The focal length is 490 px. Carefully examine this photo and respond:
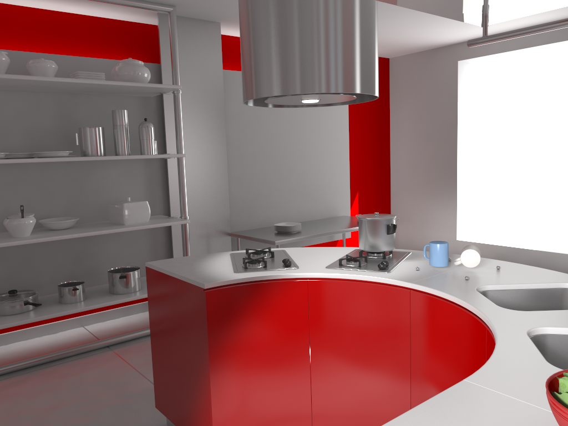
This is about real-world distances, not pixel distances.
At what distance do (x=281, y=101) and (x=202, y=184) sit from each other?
2198mm

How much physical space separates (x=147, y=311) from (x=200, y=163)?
1457 mm

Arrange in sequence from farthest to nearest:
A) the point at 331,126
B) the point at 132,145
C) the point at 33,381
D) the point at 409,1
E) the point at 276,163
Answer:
the point at 331,126 → the point at 276,163 → the point at 132,145 → the point at 33,381 → the point at 409,1

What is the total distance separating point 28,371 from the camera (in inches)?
131

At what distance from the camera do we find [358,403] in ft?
7.12

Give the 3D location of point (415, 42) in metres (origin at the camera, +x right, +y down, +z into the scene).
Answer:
(1.48, -1.92, 5.54)

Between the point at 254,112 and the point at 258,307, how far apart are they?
3001mm

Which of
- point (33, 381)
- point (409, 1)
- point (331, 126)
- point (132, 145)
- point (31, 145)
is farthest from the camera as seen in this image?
point (331, 126)

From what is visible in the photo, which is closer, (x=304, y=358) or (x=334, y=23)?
(x=334, y=23)

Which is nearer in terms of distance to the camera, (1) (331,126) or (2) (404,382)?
(2) (404,382)

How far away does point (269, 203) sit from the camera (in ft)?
16.4

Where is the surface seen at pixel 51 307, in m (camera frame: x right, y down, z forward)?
(-1.60, 0.65, 3.40)

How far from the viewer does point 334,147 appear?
552cm

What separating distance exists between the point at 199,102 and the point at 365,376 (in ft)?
9.82

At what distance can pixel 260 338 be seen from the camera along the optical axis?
2182mm

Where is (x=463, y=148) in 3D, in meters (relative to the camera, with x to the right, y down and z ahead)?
(2.15, -0.77, 5.89)

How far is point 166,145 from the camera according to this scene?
4.19 m

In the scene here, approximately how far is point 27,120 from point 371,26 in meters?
2.67

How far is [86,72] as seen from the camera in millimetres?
3403

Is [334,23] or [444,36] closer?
[334,23]

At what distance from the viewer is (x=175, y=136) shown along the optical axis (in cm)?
423

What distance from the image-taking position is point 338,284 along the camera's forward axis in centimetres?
214

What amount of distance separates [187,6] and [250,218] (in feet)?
6.55
